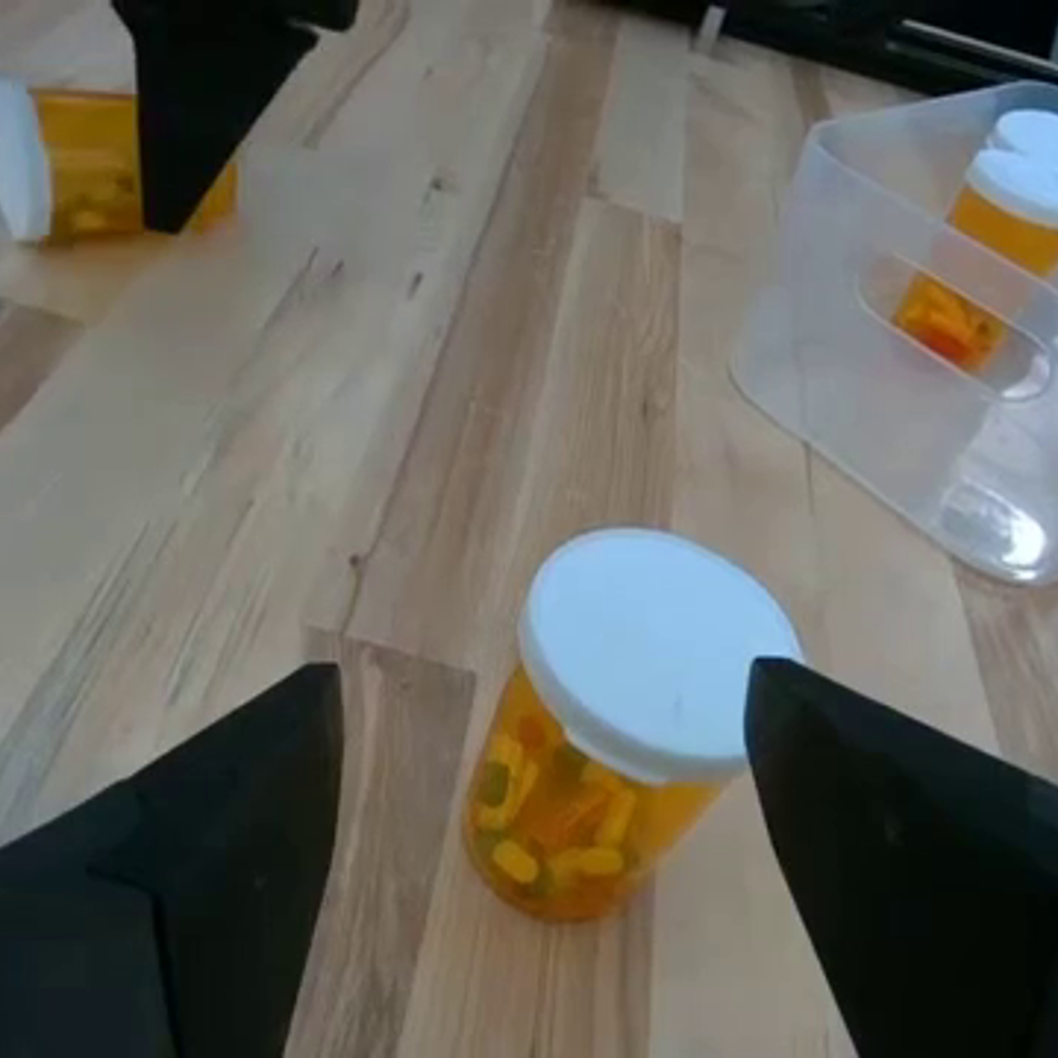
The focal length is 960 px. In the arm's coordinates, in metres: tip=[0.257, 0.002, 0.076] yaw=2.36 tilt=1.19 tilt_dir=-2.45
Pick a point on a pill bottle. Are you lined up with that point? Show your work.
Pill bottle: at (615, 753)
Where the gripper would land if lowered straight down: (408, 1014)
Gap right in the image ≈ 0.018 m
Gap up in the image ≈ 0.015 m
Image right, in the arm's axes = (cos(yaw), sin(yaw)) = (cos(2.36), sin(2.36)) = (-0.710, 0.704)
Image up, in the arm's axes = (-sin(yaw), cos(yaw)) = (-0.704, -0.710)
Move = gap right × image right + gap up × image up = 0.018 × (-0.710, 0.704) + 0.015 × (-0.704, -0.710) = (-0.023, 0.002) m
Target = tip + move = (0.257, 0.002) + (-0.023, 0.002) = (0.234, 0.004) m
Length of the move = √((-0.023)² + 0.002²) = 0.023 m
Lined up (within 0.02 m)? 0.023 ≥ 0.02, so no
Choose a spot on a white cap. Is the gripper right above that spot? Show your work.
White cap: at (648, 618)
Where the gripper would land if lowered straight down: (408, 1014)
Gap right in the image ≈ 0.024 m
Gap up in the image ≈ 0.038 m
Image right, in the arm's axes = (cos(yaw), sin(yaw)) = (cos(2.36), sin(2.36)) = (-0.710, 0.704)
Image up, in the arm's axes = (-sin(yaw), cos(yaw)) = (-0.704, -0.710)
Move = gap right × image right + gap up × image up = 0.024 × (-0.710, 0.704) + 0.038 × (-0.704, -0.710) = (-0.044, -0.010) m
Target = tip + move = (0.257, 0.002) + (-0.044, -0.010) = (0.213, -0.008) m
Length of the move = √((-0.044)² + (-0.010)²) = 0.045 m
Lined up (within 0.02 m)? 0.045 ≥ 0.02, so no
